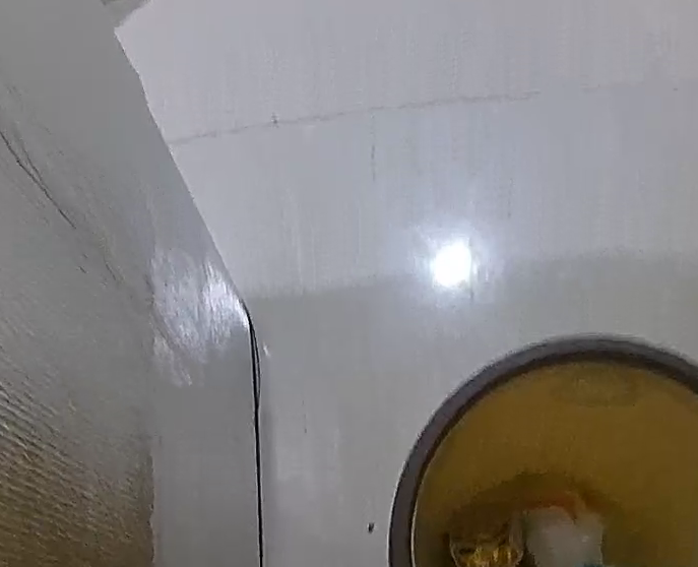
hey which is further back, the point at [122, 371] or the point at [633, 464] Answer: point at [633, 464]
the camera and the point at [7, 200] less than 600 mm apart? Answer: Yep
Give the depth of the point at [57, 549] relative to the camera. [mm] No need to be exact. Digits only. Answer: 227
What's the depth to the point at [217, 26] in mm? No need to be exact. Digits only. Answer: 960
Which has more distance from the camera: the point at [197, 552] or the point at [327, 563]? Answer: point at [327, 563]
Between the point at [633, 464] and the point at [7, 200], what's the distance in mm? No need to be exact. Digits only. Answer: 499
